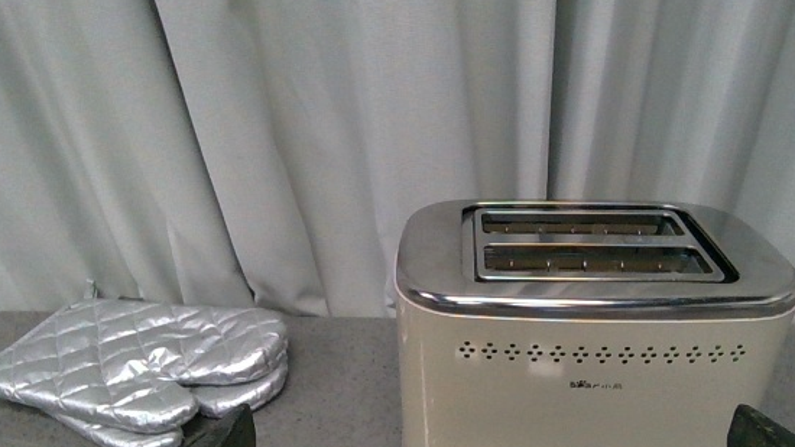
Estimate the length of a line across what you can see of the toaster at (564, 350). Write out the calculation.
Physical size ≈ 23.0 cm
Endpoints: (399, 350), (778, 350)
Apparent size = 778 - 399 = 379 px
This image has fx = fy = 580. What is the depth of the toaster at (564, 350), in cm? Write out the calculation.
Distance from the camera = focal length × physical size / apparent size = 580 × 23.0 / 379 = 35.2 cm
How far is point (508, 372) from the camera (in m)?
0.348
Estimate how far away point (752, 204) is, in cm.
59.7
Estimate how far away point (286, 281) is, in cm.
60.6
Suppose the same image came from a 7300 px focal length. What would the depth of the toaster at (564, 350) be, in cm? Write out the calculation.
Distance from the camera = focal length × physical size / apparent size = 7300 × 23.0 / 379 = 443.0 cm
